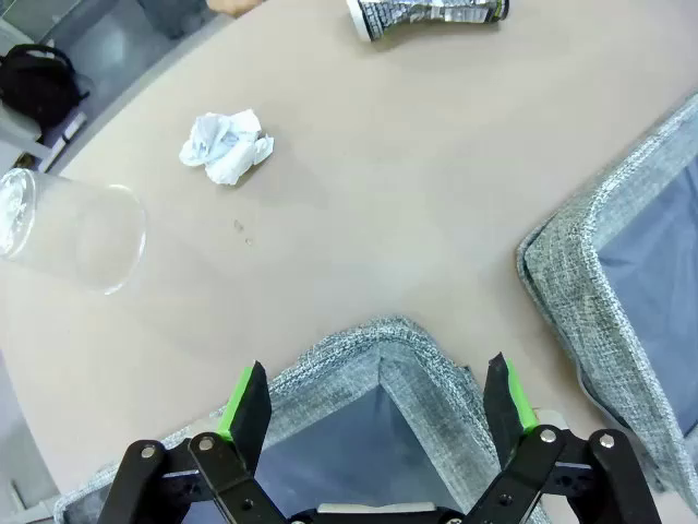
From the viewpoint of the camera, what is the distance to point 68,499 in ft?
0.599

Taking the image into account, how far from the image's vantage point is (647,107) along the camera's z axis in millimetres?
223

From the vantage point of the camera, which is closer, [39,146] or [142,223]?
[142,223]

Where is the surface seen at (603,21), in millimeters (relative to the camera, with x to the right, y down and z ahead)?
(208, -205, 235)

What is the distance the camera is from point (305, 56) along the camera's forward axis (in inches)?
10.62

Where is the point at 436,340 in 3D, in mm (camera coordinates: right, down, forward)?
(50, 43, 233)

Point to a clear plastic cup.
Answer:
[65,229]

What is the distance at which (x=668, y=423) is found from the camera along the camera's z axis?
123 millimetres

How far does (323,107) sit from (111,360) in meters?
0.254

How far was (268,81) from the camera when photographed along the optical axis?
272 mm

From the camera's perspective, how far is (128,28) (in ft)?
4.689

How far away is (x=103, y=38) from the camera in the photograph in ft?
4.769

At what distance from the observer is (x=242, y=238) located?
0.260m

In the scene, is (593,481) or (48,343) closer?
(593,481)

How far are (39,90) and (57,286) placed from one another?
1.615 m

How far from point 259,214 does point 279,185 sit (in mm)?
24

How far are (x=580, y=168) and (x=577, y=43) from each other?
0.364 feet

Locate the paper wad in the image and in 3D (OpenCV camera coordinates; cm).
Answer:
[226, 145], at (-8.2, -7.9, 23.9)
